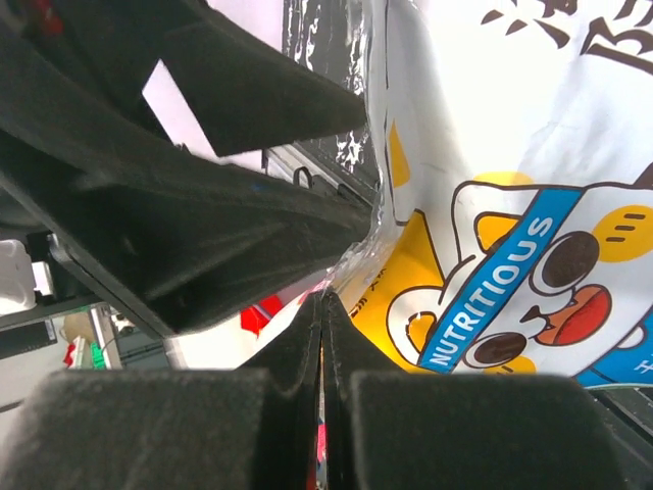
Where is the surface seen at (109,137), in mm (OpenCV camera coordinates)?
(-51, -26, 93)

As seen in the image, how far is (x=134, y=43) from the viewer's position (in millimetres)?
146

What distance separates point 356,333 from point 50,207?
81 mm

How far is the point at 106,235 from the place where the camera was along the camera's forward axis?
0.363 feet

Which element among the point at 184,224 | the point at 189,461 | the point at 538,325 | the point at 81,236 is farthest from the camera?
the point at 538,325

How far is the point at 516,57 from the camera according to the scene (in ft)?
0.378

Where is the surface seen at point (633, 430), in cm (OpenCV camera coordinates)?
(25.4, 15.1, 32.9)

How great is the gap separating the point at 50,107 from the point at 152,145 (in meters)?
0.022

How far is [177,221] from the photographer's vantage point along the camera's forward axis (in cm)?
12.2

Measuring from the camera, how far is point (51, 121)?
8.4 centimetres

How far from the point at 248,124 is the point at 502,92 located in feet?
0.351

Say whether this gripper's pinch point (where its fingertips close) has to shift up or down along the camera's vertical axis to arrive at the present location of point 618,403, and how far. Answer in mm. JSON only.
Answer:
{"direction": "down", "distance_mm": 111}

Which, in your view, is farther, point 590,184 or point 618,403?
point 618,403

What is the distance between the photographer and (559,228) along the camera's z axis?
12.7 centimetres

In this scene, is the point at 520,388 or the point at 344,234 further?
the point at 344,234

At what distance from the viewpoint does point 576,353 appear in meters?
0.149

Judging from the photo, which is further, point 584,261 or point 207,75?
point 207,75

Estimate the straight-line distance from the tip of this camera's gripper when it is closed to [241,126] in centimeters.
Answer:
8.9

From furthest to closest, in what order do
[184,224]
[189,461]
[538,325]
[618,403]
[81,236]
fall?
[618,403], [538,325], [184,224], [81,236], [189,461]

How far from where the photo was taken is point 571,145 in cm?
11.6

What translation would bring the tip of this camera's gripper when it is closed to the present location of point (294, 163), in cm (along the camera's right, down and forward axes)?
(-6.1, -18.2, 61.6)

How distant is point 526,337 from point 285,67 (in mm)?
141

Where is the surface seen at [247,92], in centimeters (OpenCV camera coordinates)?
(-3.3, -6.6, 16.7)

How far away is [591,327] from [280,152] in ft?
2.392

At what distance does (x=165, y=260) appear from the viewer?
0.128m

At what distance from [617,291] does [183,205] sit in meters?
0.144

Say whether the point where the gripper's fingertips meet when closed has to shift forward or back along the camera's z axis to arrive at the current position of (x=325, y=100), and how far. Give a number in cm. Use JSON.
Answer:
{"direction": "forward", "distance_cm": 2.2}
